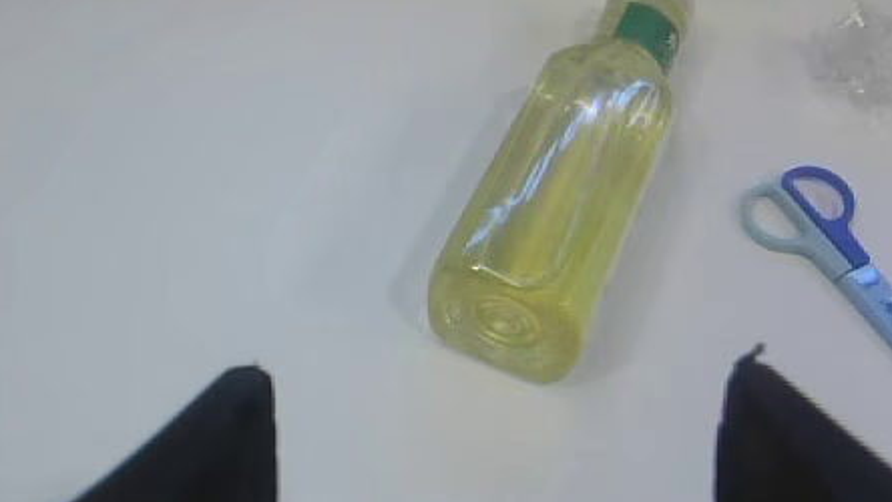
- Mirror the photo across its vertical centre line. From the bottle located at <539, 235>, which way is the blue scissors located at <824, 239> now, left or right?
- left
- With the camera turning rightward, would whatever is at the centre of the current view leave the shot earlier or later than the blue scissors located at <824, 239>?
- earlier
